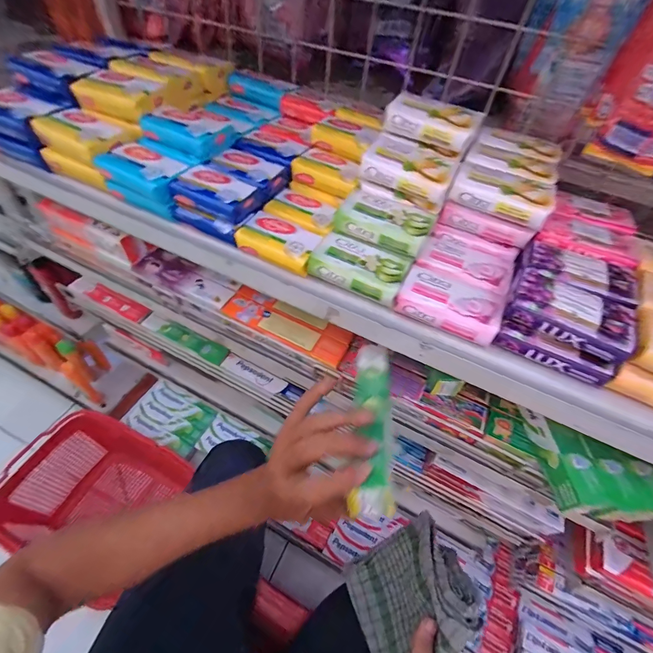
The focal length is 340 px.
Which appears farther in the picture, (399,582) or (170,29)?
(170,29)

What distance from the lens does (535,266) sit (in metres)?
0.279

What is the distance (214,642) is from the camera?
45.3cm

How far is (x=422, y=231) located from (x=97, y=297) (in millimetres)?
593

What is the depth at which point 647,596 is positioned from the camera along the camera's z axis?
40.0 centimetres

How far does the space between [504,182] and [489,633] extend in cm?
86.7

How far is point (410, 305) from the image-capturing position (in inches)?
10.96

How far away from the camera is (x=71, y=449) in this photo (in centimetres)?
83.8

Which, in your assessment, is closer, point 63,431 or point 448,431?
point 448,431

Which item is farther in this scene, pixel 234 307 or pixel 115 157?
pixel 234 307

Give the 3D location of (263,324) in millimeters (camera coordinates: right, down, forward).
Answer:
(-77, -2, 412)

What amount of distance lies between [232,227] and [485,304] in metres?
0.233

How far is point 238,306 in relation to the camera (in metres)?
0.422

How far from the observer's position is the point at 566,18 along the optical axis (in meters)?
0.324

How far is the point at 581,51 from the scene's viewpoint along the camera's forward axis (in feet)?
1.089

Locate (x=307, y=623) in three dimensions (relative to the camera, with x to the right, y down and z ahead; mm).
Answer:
(-27, 426, 487)

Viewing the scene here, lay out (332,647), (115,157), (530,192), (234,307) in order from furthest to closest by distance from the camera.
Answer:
(332,647)
(234,307)
(115,157)
(530,192)

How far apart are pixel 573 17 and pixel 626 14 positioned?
40 mm

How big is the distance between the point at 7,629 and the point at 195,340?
0.370 meters

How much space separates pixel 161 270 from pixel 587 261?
1.555 feet

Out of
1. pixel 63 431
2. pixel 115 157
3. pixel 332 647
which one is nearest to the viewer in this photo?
pixel 115 157

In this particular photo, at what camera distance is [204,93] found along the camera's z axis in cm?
42.1

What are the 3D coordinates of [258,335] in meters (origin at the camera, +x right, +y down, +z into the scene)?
(-0.083, 0.010, 0.416)
